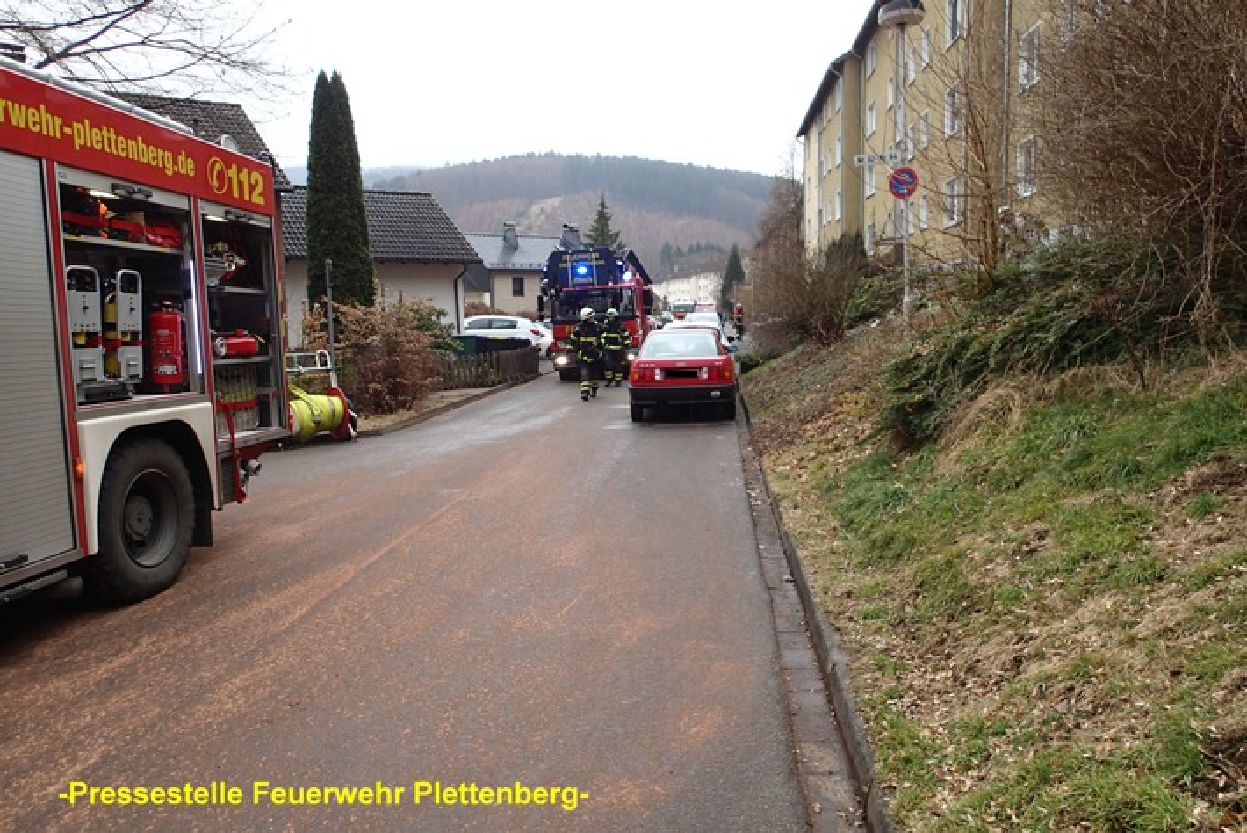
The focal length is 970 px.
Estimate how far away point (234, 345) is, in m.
7.785
